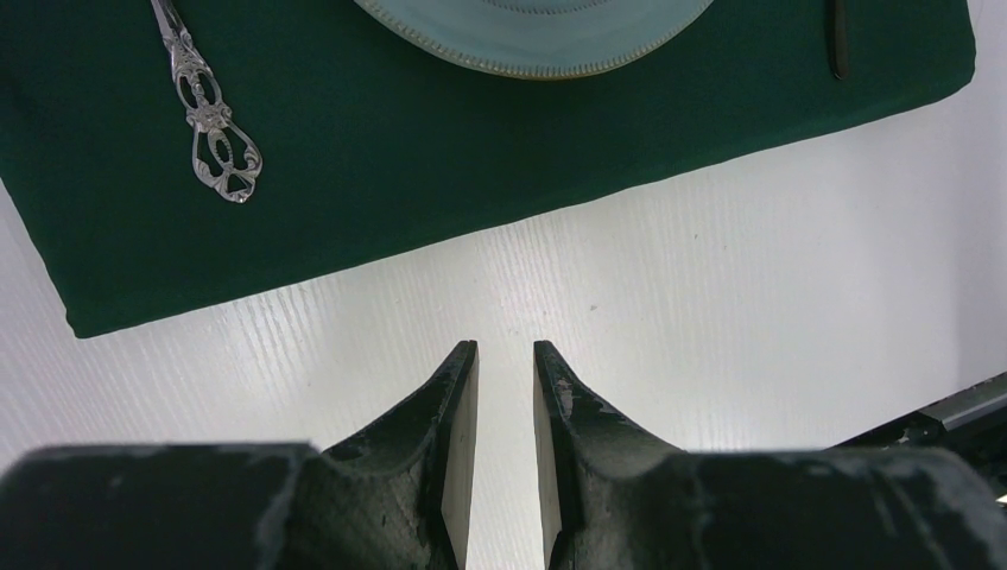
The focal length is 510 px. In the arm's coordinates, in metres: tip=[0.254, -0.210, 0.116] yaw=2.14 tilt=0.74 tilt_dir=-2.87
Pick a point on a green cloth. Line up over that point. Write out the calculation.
Green cloth: pixel (420, 151)
Going straight down, the gripper lands at: (451, 287)
Error right in the picture ≈ -0.013 m
Error up in the picture ≈ 0.064 m
Picture right, in the arm's axes = (cos(yaw), sin(yaw)) = (cos(2.14), sin(2.14)) = (-0.539, 0.842)
Picture up, in the arm's axes = (-sin(yaw), cos(yaw)) = (-0.842, -0.539)
Move = error right · picture right + error up · picture up = -0.013 · (-0.539, 0.842) + 0.064 · (-0.842, -0.539) = (-0.047, -0.045) m
Target = tip + move = (0.254, -0.210) + (-0.047, -0.045) = (0.207, -0.255) m
Length of the move = √((-0.047)² + (-0.045)²) = 0.065 m
Lined up already (within 0.02 m)? 0.065 ≥ 0.02, so no
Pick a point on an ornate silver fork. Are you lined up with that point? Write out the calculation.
Ornate silver fork: pixel (208, 113)
Going straight down, the gripper lands at: (451, 287)
Error right in the picture ≈ -0.096 m
Error up in the picture ≈ 0.078 m
Picture right, in the arm's axes = (cos(yaw), sin(yaw)) = (cos(2.14), sin(2.14)) = (-0.539, 0.842)
Picture up, in the arm's axes = (-sin(yaw), cos(yaw)) = (-0.842, -0.539)
Move = error right · picture right + error up · picture up = -0.096 · (-0.539, 0.842) + 0.078 · (-0.842, -0.539) = (-0.014, -0.123) m
Target = tip + move = (0.254, -0.210) + (-0.014, -0.123) = (0.240, -0.333) m
Length of the move = √((-0.014)² + (-0.123)²) = 0.124 m
Lined up (within 0.02 m)? 0.124 ≥ 0.02, so no
